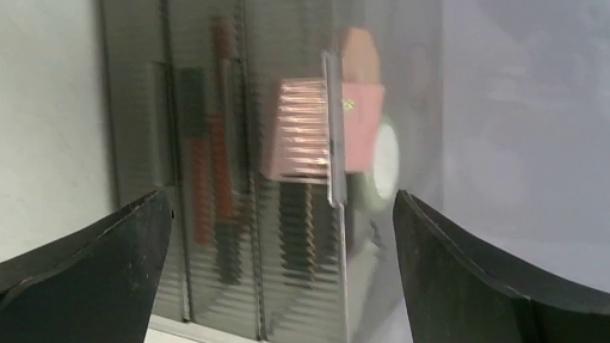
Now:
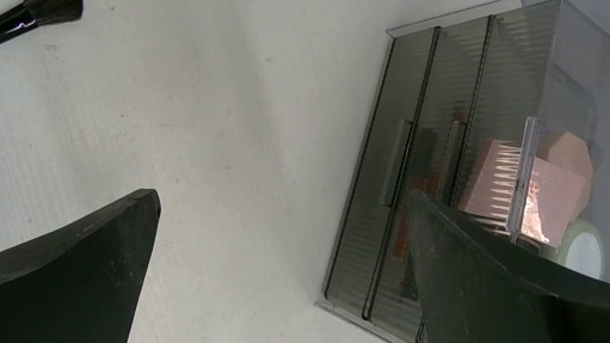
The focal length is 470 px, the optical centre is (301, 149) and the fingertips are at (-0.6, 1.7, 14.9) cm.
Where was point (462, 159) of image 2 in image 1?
[246, 100]
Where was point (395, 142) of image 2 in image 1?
[150, 97]
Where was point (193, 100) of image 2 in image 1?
out of view
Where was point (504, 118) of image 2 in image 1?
[286, 37]
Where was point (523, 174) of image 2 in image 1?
[335, 131]
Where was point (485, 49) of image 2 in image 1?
out of view
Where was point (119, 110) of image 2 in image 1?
out of view
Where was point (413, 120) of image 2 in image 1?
[165, 60]
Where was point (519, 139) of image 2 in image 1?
[317, 76]
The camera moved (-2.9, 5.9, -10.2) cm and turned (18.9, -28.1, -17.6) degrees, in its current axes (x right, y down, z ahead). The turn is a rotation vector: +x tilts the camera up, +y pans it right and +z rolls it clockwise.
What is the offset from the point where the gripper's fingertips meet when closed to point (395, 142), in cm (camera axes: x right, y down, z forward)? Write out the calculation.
In image 1: (150, 97)
Lens distortion: small
Corrected for the turn = (150, 97) rotated by (-18.9, 28.1, 17.6) degrees = (383, 247)
Disparity in y = 247 - 142 = 105 px
Pixels from centre = 247 - 149 = 98 px
Depth = (focal length · move down - pixels from centre · move ahead) / disparity = (470 · 5.9 - 98 · (-10.2)) / 105 = (2773 - (-999.6)) / 105 = 3772.6 / 105 = 35.9 cm
Right of the camera = (x - centre x) · depth / focal length = (395 - 301) · 35.9 / 470 = 7.2 cm
Down from the camera = (y - centre y) · depth / focal length = (142 - 149) · 35.9 / 470 = -0.5 cm
Offset = (right, down, depth) - fingertips = (7.2, -0.5, 35.9) - (-0.6, 1.7, 14.9) = (7.8, -2.2, 21.0) cm
Would the fingertips close on that exact spot? no
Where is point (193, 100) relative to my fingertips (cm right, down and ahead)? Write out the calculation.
In image 1: out of view, so can't triangulate
Depth by eye ≈ 33.0 cm
Right of the camera = (x - centre x) · depth / focal length = (193 - 301) · 33.0 / 470 = -7.6 cm
Down from the camera = (y - centre y) · depth / focal length = (100 - 149) · 33.0 / 470 = -3.4 cm
Offset = (right, down, depth) - fingertips = (-7.6, -3.4, 33.0) - (-0.6, 1.7, 14.9) = (-7.0, -5.1, 18.1) cm
Would the fingertips close on that exact spot? no
